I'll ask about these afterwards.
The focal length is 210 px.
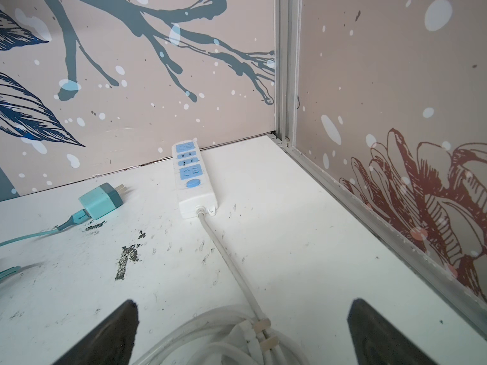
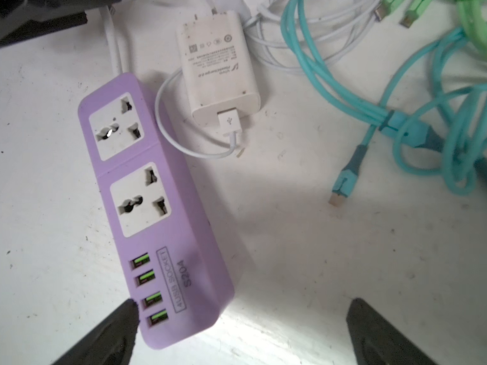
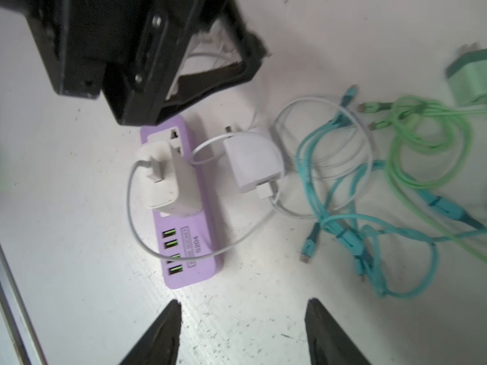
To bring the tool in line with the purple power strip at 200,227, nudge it left.
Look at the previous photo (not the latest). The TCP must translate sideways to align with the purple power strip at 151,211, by 5.4 centimetres left.
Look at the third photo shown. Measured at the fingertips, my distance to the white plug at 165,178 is 9.3 centimetres.
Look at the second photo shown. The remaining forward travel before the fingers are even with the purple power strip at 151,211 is 4.8 centimetres.
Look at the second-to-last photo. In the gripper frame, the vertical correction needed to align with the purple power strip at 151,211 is 1.7 centimetres up.
